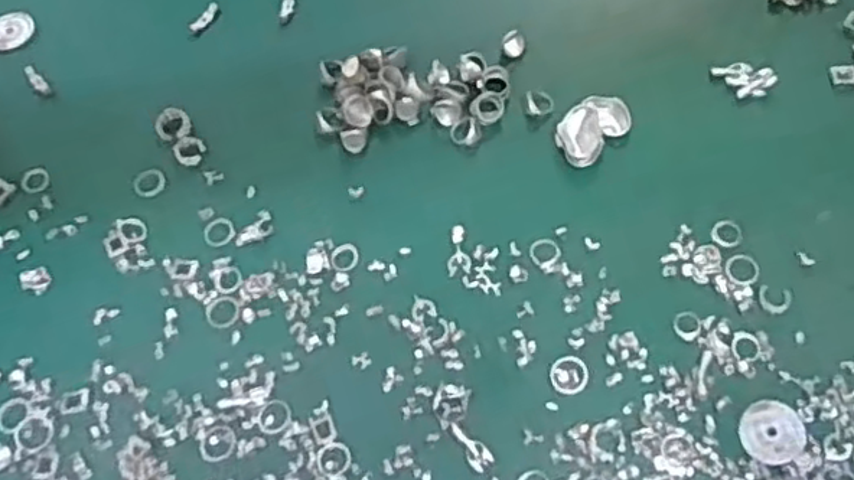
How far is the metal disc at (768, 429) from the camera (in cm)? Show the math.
Opposite edges: (737, 434), (807, 434)
Physical size ≈ 4.7 cm
Size in the image = 807 − 737 = 70 px
Focal length ≈ 880 px
Distance from the camera = focal length × physical size ÷ size in the image = 880 × 4.7 ÷ 70 = 59.1 cm
